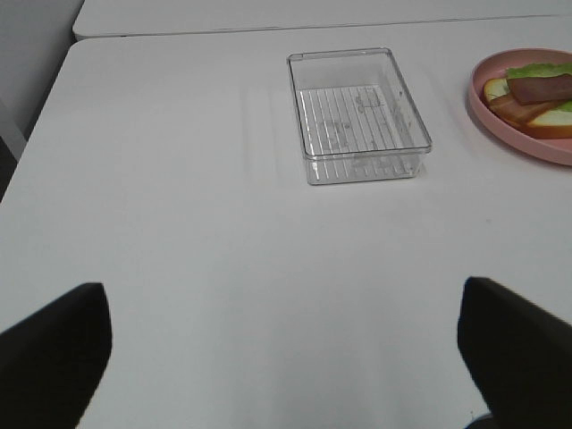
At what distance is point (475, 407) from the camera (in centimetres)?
32.8

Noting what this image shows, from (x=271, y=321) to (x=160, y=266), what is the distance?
11.9 cm

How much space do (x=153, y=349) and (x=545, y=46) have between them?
25.83 inches

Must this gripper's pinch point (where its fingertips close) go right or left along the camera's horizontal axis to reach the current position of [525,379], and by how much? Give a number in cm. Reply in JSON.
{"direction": "right", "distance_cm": 5.1}

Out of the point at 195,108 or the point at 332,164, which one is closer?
the point at 332,164

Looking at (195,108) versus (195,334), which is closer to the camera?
(195,334)

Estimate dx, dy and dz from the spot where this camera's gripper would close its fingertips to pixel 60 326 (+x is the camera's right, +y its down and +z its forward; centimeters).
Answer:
(-4.8, -0.4, -2.6)

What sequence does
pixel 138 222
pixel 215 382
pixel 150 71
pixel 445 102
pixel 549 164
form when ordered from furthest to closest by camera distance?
pixel 150 71, pixel 445 102, pixel 549 164, pixel 138 222, pixel 215 382

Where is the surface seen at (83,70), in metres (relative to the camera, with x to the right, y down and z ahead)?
(-0.283, -0.176, 0.629)

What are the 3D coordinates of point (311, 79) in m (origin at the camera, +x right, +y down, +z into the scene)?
(0.037, -0.155, 0.589)

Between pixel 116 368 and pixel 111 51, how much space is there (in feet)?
1.589

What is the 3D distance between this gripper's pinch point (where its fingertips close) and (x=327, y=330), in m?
0.263

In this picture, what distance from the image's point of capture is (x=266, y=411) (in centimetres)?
32.8

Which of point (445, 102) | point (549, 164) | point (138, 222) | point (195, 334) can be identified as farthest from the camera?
point (445, 102)

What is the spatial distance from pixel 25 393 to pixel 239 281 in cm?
32.1

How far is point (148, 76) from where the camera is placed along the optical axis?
2.029 feet

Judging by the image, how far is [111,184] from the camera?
484 millimetres

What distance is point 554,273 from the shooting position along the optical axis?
0.399 metres

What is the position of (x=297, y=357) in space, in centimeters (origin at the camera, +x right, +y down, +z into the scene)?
(1.0, 13.0, 35.4)

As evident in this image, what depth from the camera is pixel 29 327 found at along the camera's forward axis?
0.091 m

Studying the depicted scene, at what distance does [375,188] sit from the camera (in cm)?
47.4

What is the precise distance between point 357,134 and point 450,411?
31.3 centimetres

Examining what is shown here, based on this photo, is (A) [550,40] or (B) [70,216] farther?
(A) [550,40]

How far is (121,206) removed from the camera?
1.522ft

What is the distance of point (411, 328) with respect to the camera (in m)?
0.369

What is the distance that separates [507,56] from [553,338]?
59.8 cm

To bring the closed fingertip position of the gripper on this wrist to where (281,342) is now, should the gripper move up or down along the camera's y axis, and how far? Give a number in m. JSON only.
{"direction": "down", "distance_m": 0.089}
